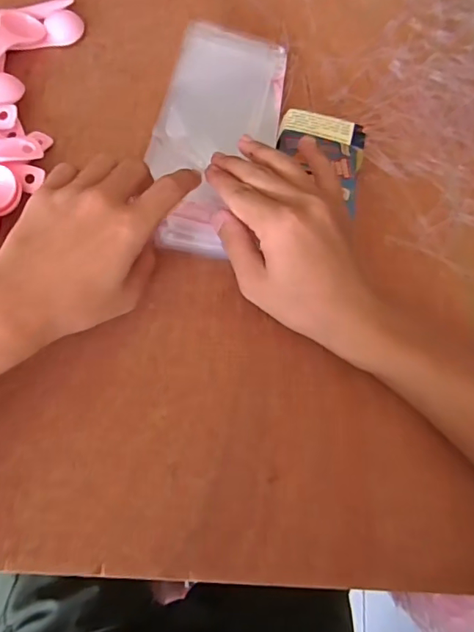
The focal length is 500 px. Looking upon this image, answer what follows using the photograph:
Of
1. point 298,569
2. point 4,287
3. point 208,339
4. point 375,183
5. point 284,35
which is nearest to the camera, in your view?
point 4,287

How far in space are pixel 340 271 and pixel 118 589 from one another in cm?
37.1

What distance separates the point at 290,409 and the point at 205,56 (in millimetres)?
309

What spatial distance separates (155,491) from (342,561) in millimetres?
118

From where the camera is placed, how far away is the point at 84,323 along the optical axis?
292 millimetres

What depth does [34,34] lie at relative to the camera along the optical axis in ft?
1.39

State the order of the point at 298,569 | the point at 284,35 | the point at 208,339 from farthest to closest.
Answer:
the point at 284,35 → the point at 208,339 → the point at 298,569

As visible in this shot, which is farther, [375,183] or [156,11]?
[156,11]

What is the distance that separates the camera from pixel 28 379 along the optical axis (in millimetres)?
329

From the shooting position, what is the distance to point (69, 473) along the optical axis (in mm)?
308

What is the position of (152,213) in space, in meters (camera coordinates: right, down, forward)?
(-0.052, -0.063, 0.298)

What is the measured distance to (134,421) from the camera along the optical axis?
0.32m

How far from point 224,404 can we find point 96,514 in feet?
0.34

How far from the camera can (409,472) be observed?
0.32m

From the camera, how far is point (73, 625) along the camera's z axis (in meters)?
0.45

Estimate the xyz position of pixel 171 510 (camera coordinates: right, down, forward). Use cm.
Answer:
(-4.0, 11.8, 30.5)

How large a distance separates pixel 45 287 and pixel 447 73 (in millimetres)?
412

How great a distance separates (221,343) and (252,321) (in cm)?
2.7

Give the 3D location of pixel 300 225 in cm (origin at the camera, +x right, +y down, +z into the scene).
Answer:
(3.8, -5.5, 30.3)

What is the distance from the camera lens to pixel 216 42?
430mm

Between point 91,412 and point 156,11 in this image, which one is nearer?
point 91,412

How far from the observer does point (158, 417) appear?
1.059 feet
